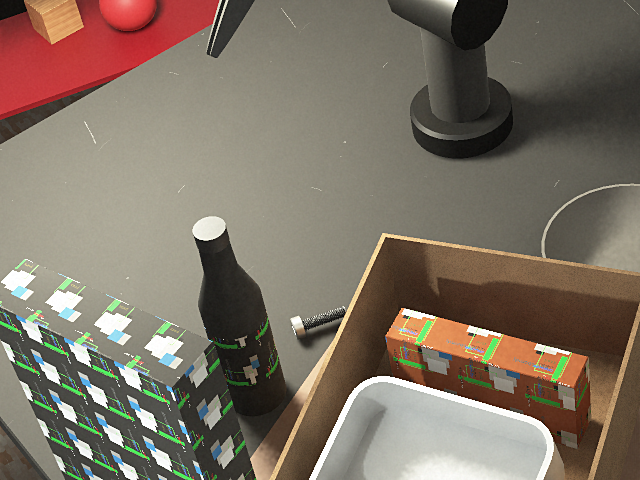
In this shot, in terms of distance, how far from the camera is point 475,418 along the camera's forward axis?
50.64 inches

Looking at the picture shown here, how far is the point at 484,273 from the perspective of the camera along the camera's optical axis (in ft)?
4.709

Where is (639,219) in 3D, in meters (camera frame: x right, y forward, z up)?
(0.331, 1.559, 0.021)

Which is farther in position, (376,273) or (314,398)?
(376,273)

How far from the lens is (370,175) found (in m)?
1.691

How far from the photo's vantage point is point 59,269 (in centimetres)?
166.1

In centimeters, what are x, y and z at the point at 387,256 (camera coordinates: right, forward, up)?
(6.6, 146.3, -1.6)

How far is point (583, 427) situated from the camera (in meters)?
1.384

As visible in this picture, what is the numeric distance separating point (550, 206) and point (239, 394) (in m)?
0.407

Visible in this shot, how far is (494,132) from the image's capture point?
65.75 inches

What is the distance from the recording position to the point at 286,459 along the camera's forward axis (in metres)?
1.285

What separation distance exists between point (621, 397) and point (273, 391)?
347 mm

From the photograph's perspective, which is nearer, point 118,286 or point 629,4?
point 118,286

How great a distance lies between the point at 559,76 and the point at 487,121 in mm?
143

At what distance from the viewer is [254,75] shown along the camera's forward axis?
1851mm

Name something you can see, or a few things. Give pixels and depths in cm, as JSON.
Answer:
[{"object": "box", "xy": [494, 371], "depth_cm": 135.6}, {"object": "bottle", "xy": [237, 323], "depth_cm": 137.8}]

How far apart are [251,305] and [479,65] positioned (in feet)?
1.404

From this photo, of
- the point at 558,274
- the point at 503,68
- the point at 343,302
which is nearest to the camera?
the point at 558,274
